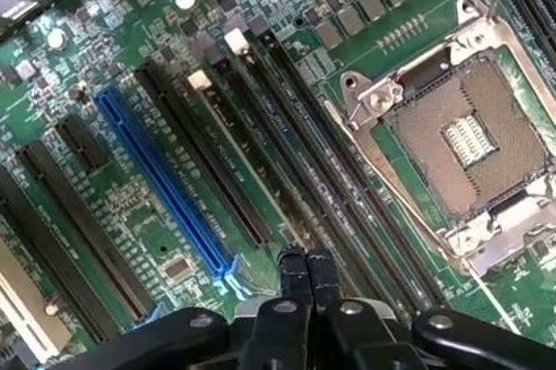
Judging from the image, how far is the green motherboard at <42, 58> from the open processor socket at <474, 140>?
18.5 cm

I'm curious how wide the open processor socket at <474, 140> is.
7.6 cm

